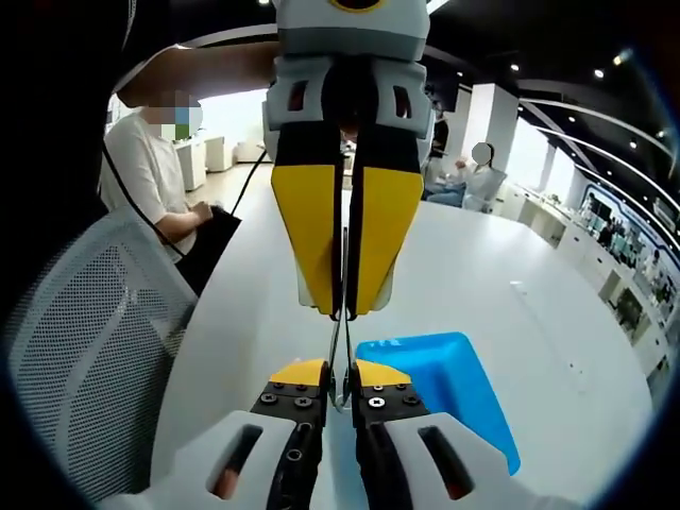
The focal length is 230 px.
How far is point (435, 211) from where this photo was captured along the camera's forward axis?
671 mm

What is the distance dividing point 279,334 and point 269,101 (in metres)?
0.230

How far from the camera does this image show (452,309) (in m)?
0.310

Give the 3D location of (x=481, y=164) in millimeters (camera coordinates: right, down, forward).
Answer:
(1328, -918, 1716)

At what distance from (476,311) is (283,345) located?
291 millimetres

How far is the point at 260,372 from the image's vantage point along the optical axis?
0.647ft

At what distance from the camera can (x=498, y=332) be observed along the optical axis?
0.275 m

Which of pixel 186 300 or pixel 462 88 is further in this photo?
pixel 462 88

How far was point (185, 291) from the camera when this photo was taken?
0.804 feet

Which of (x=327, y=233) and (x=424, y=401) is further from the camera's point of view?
(x=424, y=401)

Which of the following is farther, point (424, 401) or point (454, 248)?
point (454, 248)

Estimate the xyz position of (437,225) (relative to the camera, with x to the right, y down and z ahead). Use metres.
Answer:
(0.257, -0.094, 0.573)

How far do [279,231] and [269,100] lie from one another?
37.7cm

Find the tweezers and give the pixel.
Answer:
(340, 352)

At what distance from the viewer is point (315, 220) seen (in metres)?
0.065

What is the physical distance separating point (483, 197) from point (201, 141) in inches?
145.41

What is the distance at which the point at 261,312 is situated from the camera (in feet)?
0.864

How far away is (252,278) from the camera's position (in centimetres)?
31.2
